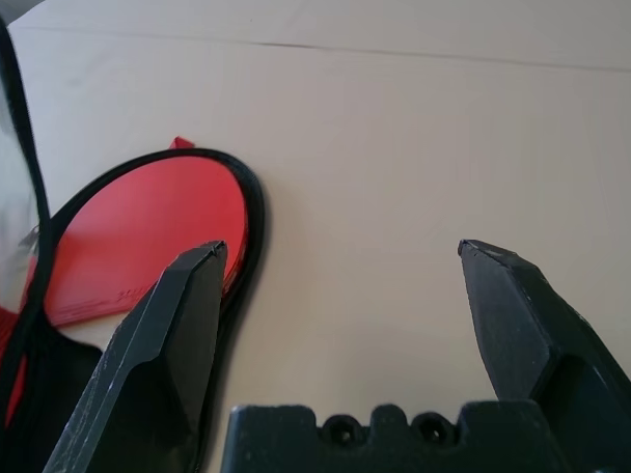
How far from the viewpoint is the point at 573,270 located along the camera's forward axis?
8.86 inches

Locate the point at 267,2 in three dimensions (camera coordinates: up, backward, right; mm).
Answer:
(319, -548, -66)

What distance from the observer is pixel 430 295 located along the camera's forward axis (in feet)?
0.76

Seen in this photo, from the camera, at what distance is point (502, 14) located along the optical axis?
0.41 m

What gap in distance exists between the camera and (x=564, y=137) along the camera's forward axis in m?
0.29

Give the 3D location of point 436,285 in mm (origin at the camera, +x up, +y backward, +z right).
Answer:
(-28, -235, 69)

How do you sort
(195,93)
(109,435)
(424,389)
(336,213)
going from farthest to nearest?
(195,93)
(336,213)
(424,389)
(109,435)

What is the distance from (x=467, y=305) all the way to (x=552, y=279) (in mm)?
49

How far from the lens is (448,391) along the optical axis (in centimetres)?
19.8

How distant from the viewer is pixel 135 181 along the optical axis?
32.7 cm

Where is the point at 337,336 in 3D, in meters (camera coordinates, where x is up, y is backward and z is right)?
(-0.056, -0.228, 0.012)

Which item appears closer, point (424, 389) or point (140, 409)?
point (140, 409)

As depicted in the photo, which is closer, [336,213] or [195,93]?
[336,213]

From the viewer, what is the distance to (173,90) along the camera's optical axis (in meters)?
0.44

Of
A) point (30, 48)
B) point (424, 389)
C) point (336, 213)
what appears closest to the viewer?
point (424, 389)

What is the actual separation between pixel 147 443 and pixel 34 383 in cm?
21.4

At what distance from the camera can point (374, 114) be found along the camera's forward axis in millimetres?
347

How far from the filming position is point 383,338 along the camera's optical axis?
222mm

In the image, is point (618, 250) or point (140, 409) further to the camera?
point (618, 250)

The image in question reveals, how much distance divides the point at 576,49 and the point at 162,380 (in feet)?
1.38

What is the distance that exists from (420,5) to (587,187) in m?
0.31

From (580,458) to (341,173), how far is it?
252 mm

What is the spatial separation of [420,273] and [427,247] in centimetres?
1.9
